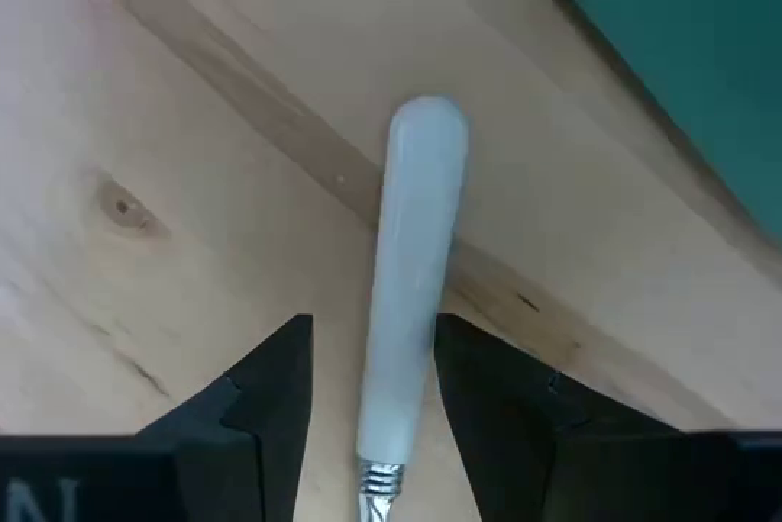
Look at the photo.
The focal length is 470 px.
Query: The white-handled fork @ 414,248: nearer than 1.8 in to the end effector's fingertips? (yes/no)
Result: Yes.
